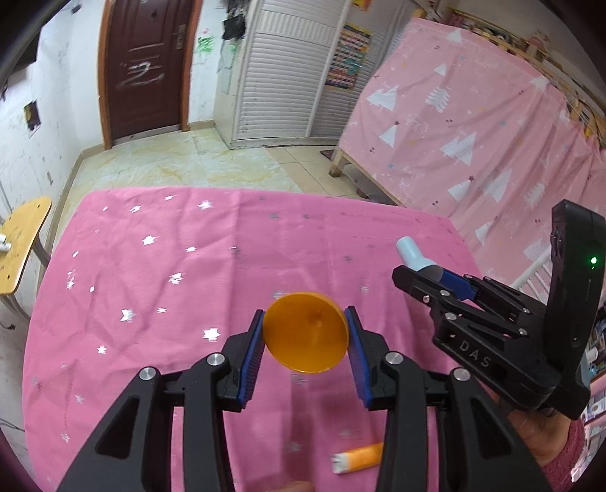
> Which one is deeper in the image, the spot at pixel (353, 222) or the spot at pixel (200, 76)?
It's the spot at pixel (200, 76).
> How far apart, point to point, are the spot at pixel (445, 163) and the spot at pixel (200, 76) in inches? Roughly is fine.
It comes to 83 inches.
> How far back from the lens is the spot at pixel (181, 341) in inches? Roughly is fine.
About 6 inches.
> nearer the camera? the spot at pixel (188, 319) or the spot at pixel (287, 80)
Going with the spot at pixel (188, 319).
